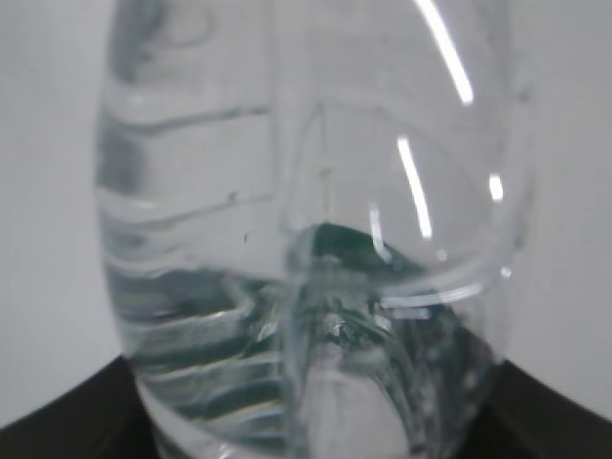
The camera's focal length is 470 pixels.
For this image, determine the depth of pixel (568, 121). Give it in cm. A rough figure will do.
22 cm.
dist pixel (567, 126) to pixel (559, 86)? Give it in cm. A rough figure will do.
2 cm.
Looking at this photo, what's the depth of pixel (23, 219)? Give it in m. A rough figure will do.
0.22 m.
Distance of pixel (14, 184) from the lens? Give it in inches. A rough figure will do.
8 in.
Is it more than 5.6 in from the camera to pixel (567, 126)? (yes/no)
Yes.
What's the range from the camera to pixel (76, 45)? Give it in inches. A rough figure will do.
8 in.
